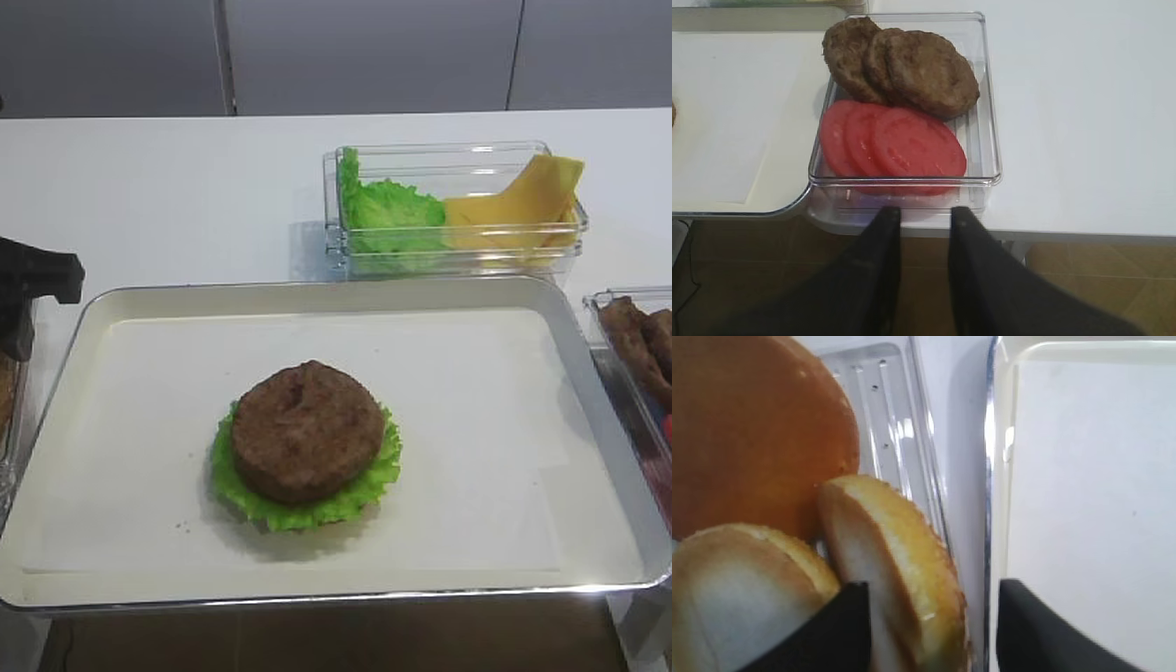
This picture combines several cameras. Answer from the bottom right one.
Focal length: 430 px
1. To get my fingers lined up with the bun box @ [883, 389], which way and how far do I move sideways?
Left: 2 cm.
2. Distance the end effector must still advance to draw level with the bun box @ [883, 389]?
About 11 cm.
